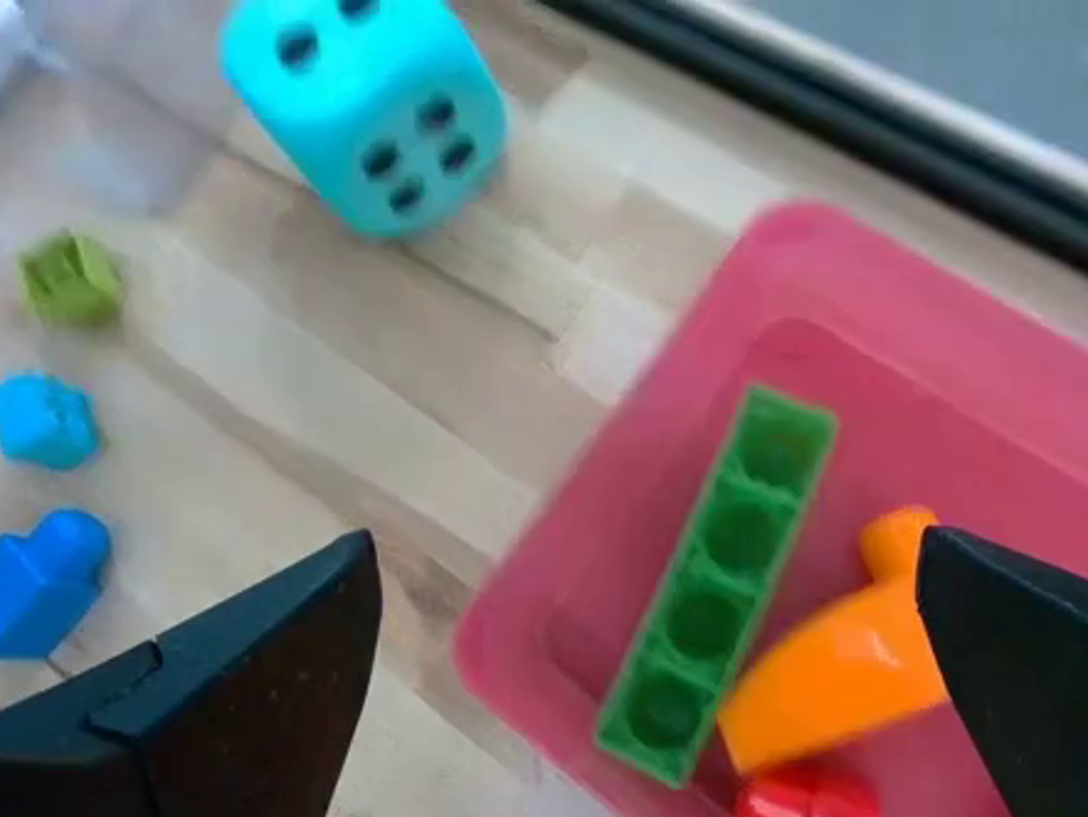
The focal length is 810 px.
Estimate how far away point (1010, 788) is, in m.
0.088
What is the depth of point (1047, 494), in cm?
28.2
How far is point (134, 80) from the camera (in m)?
0.399
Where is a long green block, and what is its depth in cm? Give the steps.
Location: (758, 492)
Endpoints: (636, 765), (800, 403)
Span in pixels = sqrt((800 - 636)**2 + (765 - 403)**2) = 397 px
True span ~ 12.6 cm
Depth = focal length * true span / span in pixels = 810 * 12.6 / 397 = 25.7 cm
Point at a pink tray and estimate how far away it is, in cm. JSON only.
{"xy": [1000, 430], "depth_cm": 28.9}
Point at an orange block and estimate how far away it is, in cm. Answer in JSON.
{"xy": [847, 677], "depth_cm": 24.5}
